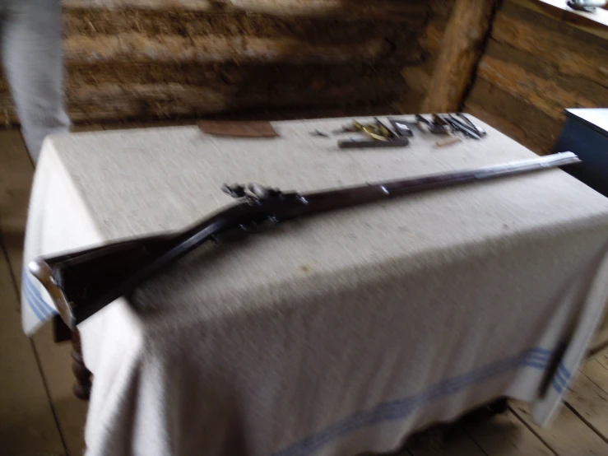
Range to the metal tool on table at pixel (373, 137)? Write numbers in words.
Answer:
eight feet
